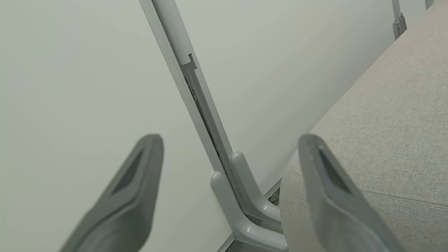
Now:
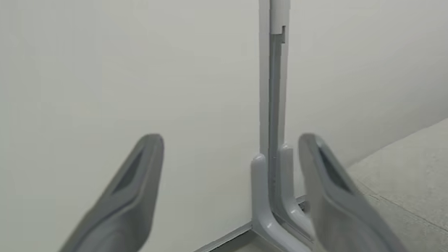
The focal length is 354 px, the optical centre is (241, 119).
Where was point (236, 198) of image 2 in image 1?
[209, 219]
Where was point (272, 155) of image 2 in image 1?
[227, 167]
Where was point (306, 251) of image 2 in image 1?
[285, 240]
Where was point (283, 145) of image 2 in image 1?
[233, 155]
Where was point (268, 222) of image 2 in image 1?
[247, 227]
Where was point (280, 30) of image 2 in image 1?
[188, 58]
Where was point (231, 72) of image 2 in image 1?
[157, 113]
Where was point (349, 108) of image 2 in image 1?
[280, 96]
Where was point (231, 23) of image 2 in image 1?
[138, 71]
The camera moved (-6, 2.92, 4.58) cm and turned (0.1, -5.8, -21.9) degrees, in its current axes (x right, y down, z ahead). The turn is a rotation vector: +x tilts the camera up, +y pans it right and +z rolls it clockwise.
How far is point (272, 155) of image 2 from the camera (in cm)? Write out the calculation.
Match in image 1: (227, 167)
Lens distortion: small
With the camera's turn undone = (227, 167) rotated by (-0.1, 5.8, 21.9) degrees = (245, 166)
Disparity in x = 245 − 272 = -27 px
Pixels from centre = 245 − 241 = 4 px
Depth = (focal length × move right − pixels from centre × move ahead) ÷ disparity = (354 × (-6) − 4 × 4.58) ÷ (-27) = (-2124 − 18.32) ÷ (-27) = -2142.32 ÷ (-27) = 79.3 cm
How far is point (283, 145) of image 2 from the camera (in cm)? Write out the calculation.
Match in image 1: (233, 155)
Lens distortion: small
With the camera's turn undone = (233, 155) rotated by (-0.1, 5.8, 21.9) degrees = (255, 157)
Disparity in x = 255 − 283 = -28 px
Pixels from centre = 255 − 241 = 14 px
Depth = (focal length × move right − pixels from centre × move ahead) ÷ disparity = (354 × (-6) − 14 × 4.58) ÷ (-28) = (-2124 − 64.12) ÷ (-28) = -2188.12 ÷ (-28) = 78.1 cm
